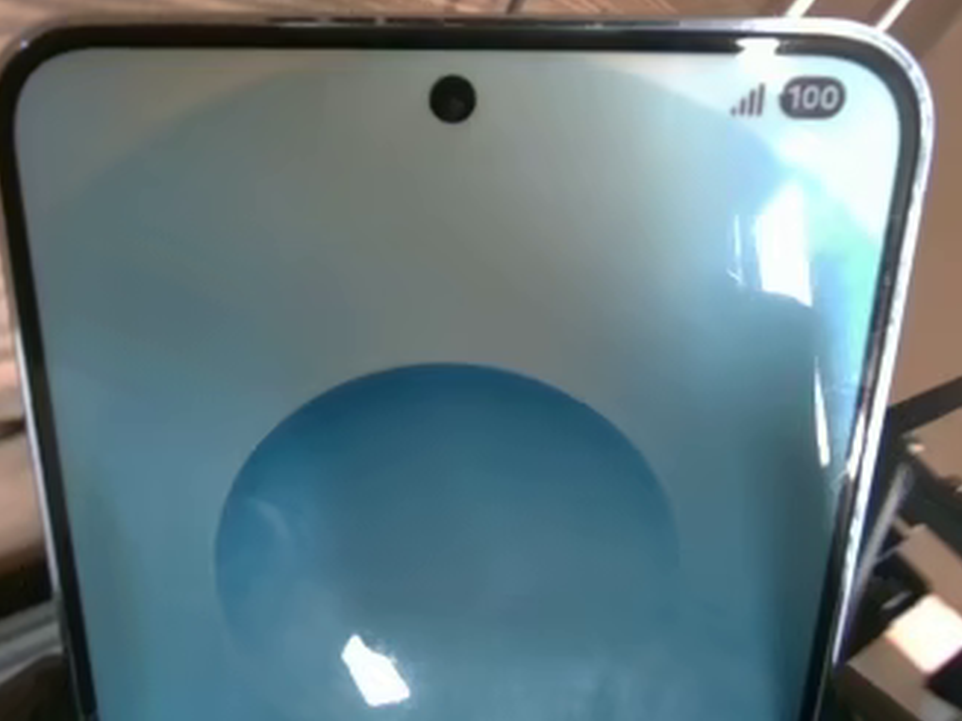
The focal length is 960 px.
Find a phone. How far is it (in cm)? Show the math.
Location: (454, 275)
Opposite edges: (36, 457), (872, 457)
Size in pixels = 872 − 36 = 836 px
Physical size ≈ 7.7 cm
Distance = focal length × physical size / size in pixels = 960 × 7.7 / 836 = 8.8 cm
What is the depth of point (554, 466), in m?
0.088
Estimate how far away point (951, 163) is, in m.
0.776
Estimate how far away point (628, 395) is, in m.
0.085
